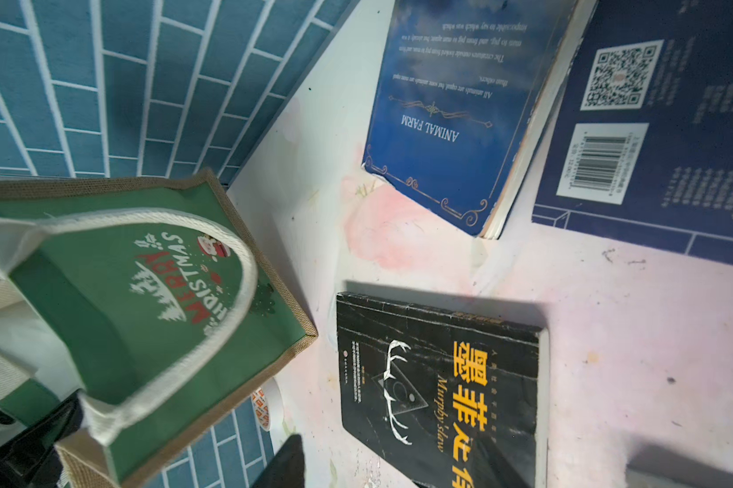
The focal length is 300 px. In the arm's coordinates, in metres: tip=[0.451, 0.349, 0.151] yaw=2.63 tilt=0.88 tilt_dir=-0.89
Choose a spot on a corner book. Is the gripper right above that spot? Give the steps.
Corner book: pixel (445, 376)
Going straight down, the gripper lands at: (533, 340)
Gap right in the picture ~ -0.062 m
Gap up in the picture ~ -0.047 m
Picture right, in the arm's axes = (cos(yaw), sin(yaw)) = (cos(2.63), sin(2.63)) = (-0.872, 0.490)
Picture up, in the arm's axes = (-sin(yaw), cos(yaw)) = (-0.490, -0.872)
Move = gap right * picture right + gap up * picture up = -0.062 * (-0.872, 0.490) + (-0.047) * (-0.490, -0.872) = (0.077, 0.011) m
Target = tip + move = (0.451, 0.349) + (0.077, 0.011) = (0.528, 0.360) m
Distance to move = sqrt(0.077**2 + 0.011**2) = 0.078 m
Lined up (within 0.02 m)? 0.078 >= 0.02, so no
